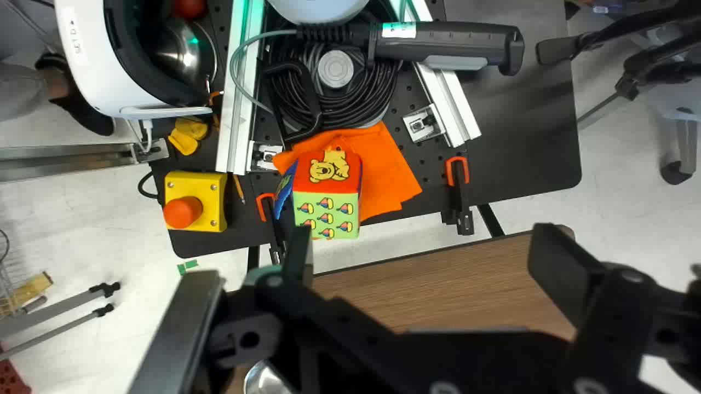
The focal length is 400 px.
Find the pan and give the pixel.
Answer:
[268,380]

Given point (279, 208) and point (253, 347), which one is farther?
point (279, 208)

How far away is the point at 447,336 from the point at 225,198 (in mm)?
575

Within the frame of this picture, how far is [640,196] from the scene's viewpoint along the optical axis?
1.211 m

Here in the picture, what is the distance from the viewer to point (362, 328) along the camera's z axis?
0.089m

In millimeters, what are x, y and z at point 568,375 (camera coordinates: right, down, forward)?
(40, 32, 73)

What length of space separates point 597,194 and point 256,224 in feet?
3.514

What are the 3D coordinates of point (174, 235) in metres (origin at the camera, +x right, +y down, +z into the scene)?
(-0.280, 0.059, 0.638)

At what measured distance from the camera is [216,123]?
0.595 metres

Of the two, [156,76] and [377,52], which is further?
[377,52]

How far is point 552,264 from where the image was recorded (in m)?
0.144

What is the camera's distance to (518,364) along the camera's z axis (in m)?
0.086

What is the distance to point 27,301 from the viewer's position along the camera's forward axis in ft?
4.431

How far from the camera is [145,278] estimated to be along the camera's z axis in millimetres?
1376

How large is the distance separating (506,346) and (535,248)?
0.077 metres

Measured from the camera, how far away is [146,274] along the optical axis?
4.507ft

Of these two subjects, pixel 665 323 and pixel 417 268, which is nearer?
pixel 665 323

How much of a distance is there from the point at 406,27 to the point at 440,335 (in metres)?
0.467
